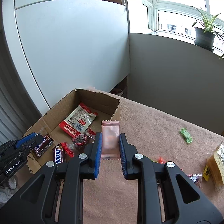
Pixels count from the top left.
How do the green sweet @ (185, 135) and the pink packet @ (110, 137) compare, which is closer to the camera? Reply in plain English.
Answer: The pink packet, I think.
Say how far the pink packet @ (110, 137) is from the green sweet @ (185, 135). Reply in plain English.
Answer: That's roughly 239mm.
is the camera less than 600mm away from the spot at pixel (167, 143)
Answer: Yep
